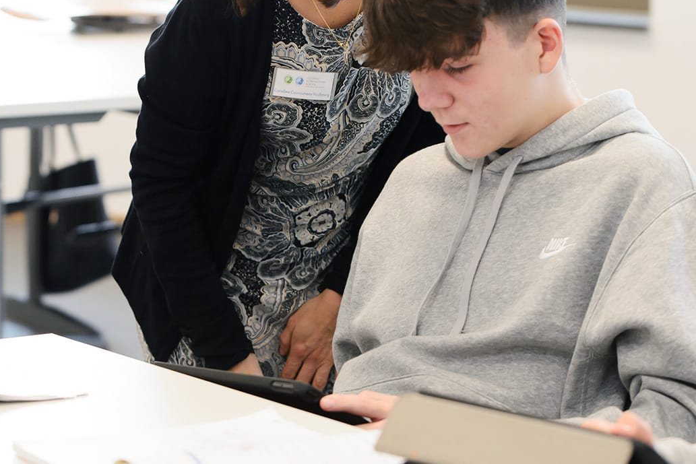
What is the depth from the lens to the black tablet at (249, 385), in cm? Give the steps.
Edge pixels: (157, 362), (361, 424)
Real size across the view: about 23.7 cm
Size in the image = sqrt((361 - 157)^2 + (424 - 362)^2) = 213 px
Focal length: about 2630 px
Distance = focal length * real size / size in the image = 2630 * 23.7 / 213 = 292.6 cm
